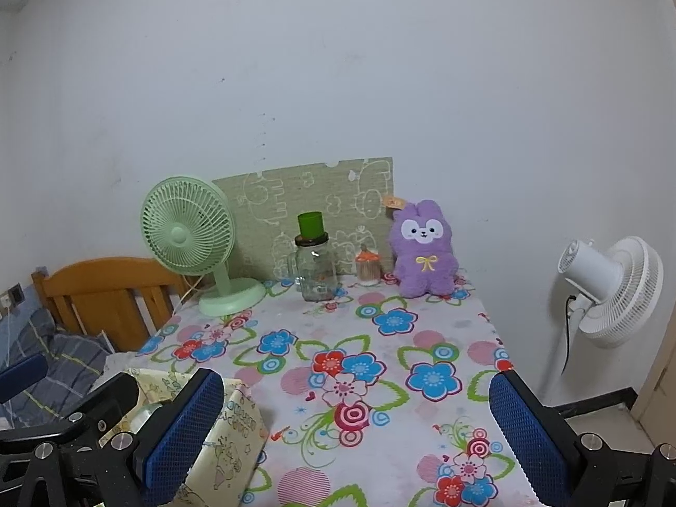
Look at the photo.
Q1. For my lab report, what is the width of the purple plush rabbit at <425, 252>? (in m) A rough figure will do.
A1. 0.13 m

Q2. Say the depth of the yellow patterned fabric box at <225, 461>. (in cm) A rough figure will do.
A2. 26 cm

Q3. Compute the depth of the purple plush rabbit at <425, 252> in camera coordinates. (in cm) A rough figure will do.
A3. 66 cm

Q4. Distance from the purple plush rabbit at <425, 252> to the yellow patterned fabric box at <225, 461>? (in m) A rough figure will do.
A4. 0.54 m

